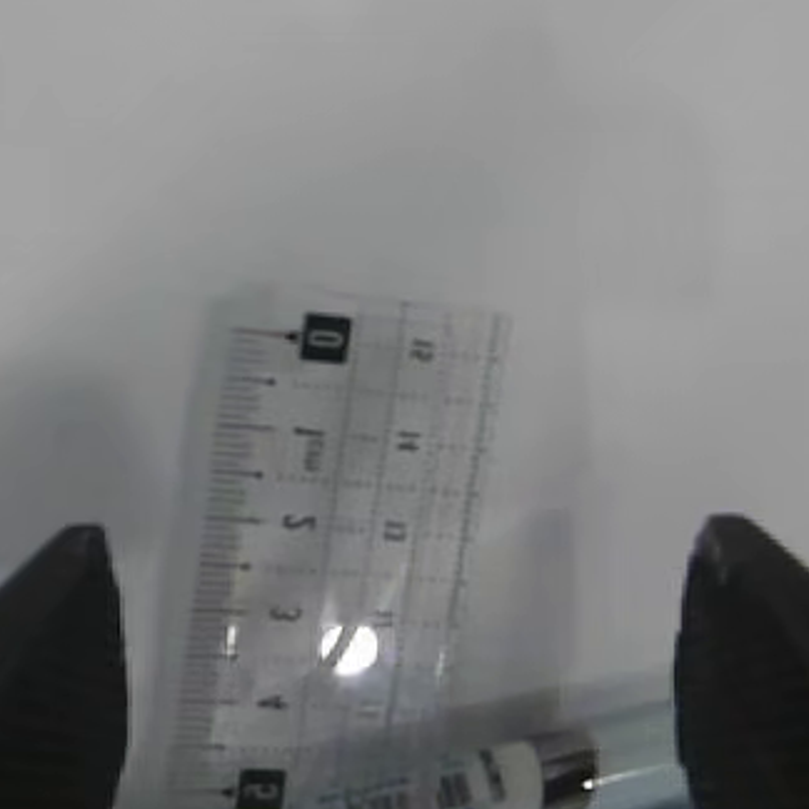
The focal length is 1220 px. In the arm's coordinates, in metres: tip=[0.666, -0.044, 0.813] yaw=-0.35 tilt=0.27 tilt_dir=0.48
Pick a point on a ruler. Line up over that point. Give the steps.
Ruler: at (345, 415)
Going straight down, the gripper lands at: (358, 476)
Gap right in the image ~ -0.002 m
Gap up in the image ~ 0.008 m
Image right, in the arm's axes = (cos(yaw), sin(yaw)) = (cos(-0.35), sin(-0.35)) = (0.939, -0.343)
Image up, in the arm's axes = (-sin(yaw), cos(yaw)) = (0.343, 0.939)
Move = gap right * image right + gap up * image up = -0.002 * (0.939, -0.343) + 0.008 * (0.343, 0.939) = (0.001, 0.008) m
Goal = tip + move = (0.666, -0.044) + (0.001, 0.008) = (0.667, -0.036) m
Distance to move = sqrt(0.001**2 + 0.008**2) = 0.008 m
Lined up before moving (within 0.02 m)? 0.008 < 0.02, so yes
